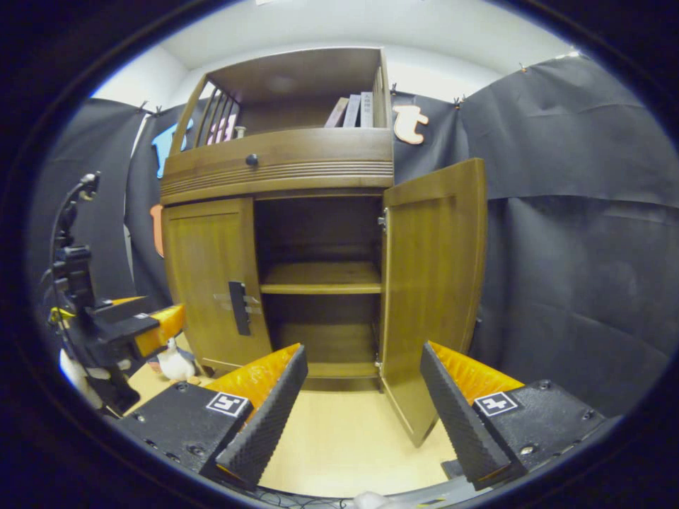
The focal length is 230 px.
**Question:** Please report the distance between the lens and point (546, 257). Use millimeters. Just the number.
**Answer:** 540

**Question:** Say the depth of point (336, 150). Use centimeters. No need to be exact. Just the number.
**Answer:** 39

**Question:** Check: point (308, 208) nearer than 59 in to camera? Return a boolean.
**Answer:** True

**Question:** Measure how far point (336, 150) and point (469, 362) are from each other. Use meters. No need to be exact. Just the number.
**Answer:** 0.42

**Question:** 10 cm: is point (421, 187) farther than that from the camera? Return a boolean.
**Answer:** True

